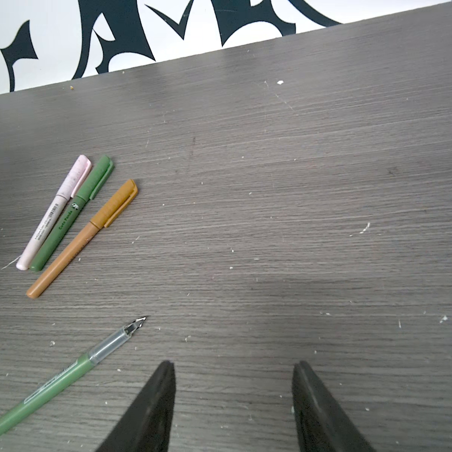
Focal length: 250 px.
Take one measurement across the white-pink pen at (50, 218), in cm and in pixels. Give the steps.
Actual span ≈ 13.7 cm
Edges: (20, 270), (87, 158)
Apparent span = √((87 - 20)² + (270 - 158)²) = 131 px
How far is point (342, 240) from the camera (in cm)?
19.9
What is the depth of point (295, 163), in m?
0.249
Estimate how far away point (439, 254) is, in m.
0.179
